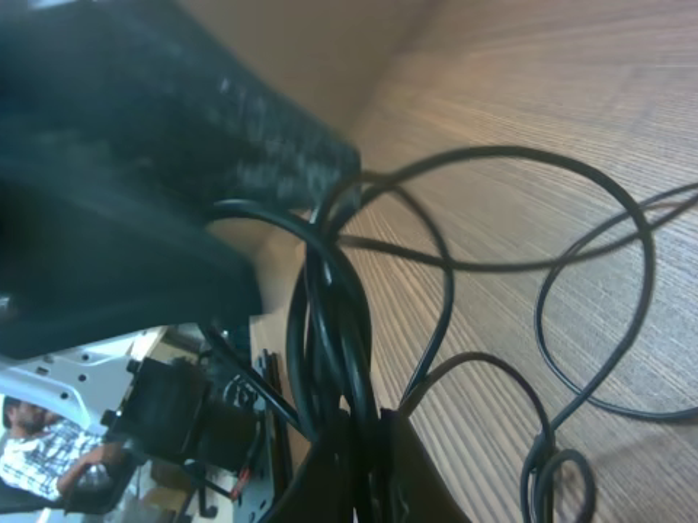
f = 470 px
Which of the surface at [396, 225] and the surface at [496, 250] is at the greater distance from the camera?
[A] the surface at [396, 225]
[B] the surface at [496, 250]
-> A
I want to know how far the surface at [608, 372] is from the surface at [573, 347].
[A] 1.1 inches
[B] 0.2 inches
[C] 0.5 inches
[D] 2.4 inches
-> A
checking depth order, the surface at [63, 61] or the surface at [608, 372] nearer the camera?
[A] the surface at [608, 372]
[B] the surface at [63, 61]
-> B
Which is closer to where the photo was taken from, the surface at [573, 347] or the surface at [362, 93]?
[A] the surface at [362, 93]
[B] the surface at [573, 347]
-> B
How far from the camera would you say the surface at [86, 311] is?
[A] 32.6 inches
[B] 3.9 inches
[C] 16.0 inches
[D] 7.8 inches
-> B
Can you measure the surface at [496, 250] to the surface at [396, 225]?
[A] 4.2 inches
[B] 6.9 inches
[C] 11.6 inches
-> B
Measure how far the surface at [63, 61] and the surface at [86, 311] are from each other.
[A] 1.2 inches
[B] 2.4 inches
[C] 5.0 inches
-> B
